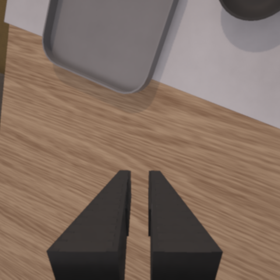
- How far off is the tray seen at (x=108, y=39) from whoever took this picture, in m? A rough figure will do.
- Around 0.37 metres.
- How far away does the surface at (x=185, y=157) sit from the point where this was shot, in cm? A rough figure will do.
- Around 37 centimetres.
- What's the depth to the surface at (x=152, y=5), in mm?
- Around 341 millimetres.
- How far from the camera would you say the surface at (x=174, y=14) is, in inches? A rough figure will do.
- Around 13 inches.
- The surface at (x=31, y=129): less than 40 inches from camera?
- Yes.
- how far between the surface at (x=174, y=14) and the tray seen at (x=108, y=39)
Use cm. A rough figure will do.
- Around 9 centimetres.
